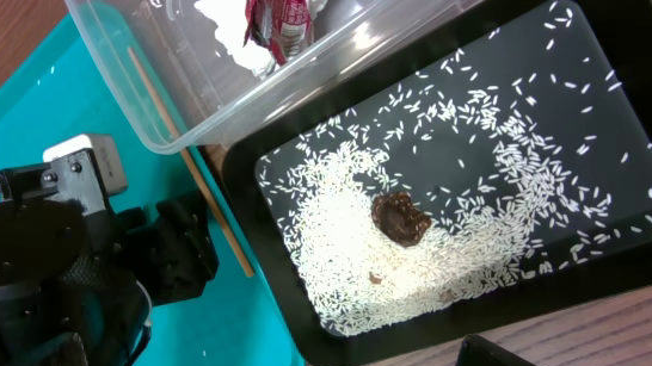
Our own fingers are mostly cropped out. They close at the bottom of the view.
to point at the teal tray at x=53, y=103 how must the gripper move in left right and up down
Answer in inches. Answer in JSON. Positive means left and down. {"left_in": 9.0, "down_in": -0.3}
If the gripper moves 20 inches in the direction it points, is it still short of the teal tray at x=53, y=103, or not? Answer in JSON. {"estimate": false}
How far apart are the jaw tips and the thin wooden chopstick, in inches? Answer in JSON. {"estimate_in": 9.6}
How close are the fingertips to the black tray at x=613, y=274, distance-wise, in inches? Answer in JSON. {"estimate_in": 10.1}
